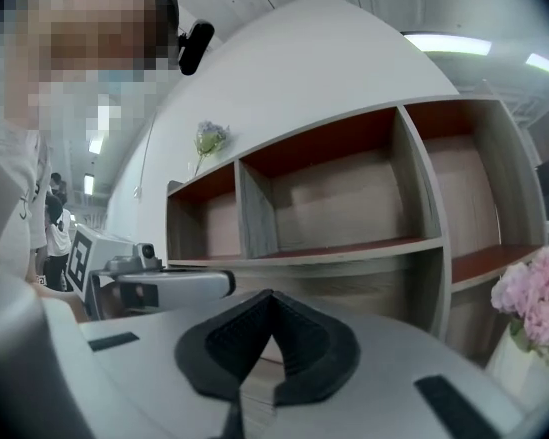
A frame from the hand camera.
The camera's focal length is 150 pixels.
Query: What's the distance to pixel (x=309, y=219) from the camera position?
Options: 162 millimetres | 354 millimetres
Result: 354 millimetres
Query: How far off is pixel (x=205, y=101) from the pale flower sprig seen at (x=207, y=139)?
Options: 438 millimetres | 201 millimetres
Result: 438 millimetres
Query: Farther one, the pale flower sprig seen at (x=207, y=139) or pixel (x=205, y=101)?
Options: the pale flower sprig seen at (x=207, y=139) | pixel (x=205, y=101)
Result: pixel (x=205, y=101)
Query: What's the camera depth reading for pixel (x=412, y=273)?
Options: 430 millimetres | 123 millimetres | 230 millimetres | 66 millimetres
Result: 230 millimetres
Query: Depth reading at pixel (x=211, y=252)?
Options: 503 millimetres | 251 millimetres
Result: 503 millimetres
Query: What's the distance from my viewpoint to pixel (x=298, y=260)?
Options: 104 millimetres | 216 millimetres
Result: 216 millimetres
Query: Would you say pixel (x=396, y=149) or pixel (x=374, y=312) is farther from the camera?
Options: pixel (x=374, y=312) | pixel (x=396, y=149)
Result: pixel (x=374, y=312)
